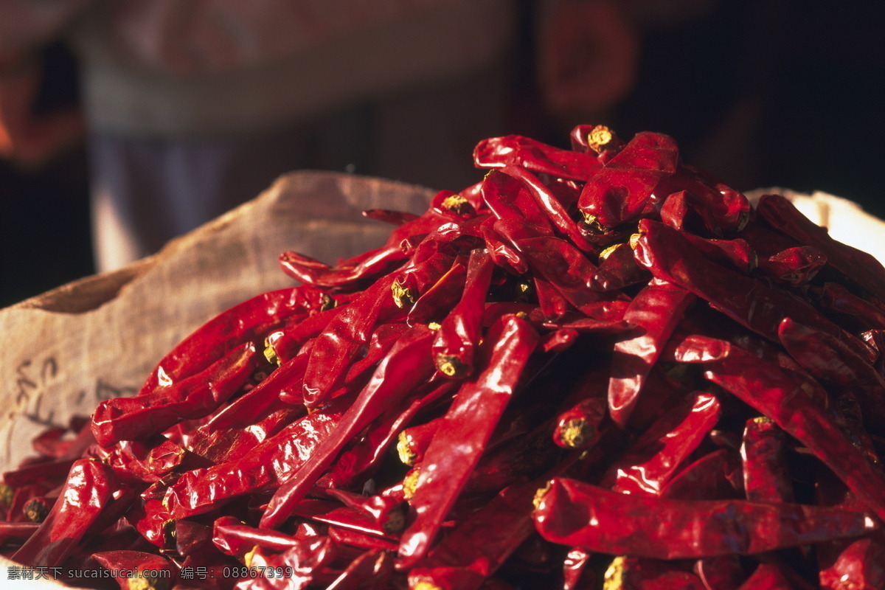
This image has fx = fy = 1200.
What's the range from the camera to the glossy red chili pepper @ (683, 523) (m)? 0.282
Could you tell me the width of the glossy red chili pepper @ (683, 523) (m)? 0.014
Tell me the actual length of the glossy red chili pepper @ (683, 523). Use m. 0.080
